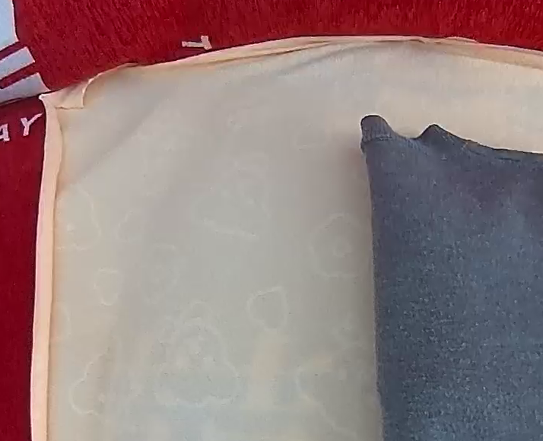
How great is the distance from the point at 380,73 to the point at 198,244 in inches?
8.35

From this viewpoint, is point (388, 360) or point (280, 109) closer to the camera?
point (388, 360)

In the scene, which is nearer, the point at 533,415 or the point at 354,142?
the point at 533,415

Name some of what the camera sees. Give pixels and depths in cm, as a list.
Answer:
- grey fleece garment (514, 350): 24.9 cm
- pale yellow cushion (209, 304): 33.6 cm

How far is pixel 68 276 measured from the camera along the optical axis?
1.221 ft

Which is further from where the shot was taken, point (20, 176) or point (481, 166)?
point (20, 176)

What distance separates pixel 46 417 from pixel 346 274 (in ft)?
0.883

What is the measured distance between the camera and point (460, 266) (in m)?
0.281

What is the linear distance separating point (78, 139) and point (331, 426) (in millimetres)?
345

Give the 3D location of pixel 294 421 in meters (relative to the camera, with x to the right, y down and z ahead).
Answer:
(0.013, 0.131, 0.289)

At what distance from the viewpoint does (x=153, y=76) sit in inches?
17.06

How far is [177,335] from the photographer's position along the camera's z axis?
0.331 m

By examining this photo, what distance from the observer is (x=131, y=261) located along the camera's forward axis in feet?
1.189

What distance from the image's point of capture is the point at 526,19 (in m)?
0.330

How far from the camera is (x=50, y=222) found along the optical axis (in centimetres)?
39.6

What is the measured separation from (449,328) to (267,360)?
0.406ft

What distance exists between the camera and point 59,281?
0.373 m

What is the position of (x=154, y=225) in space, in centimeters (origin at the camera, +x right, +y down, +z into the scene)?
(-9.3, 0.1, 37.1)
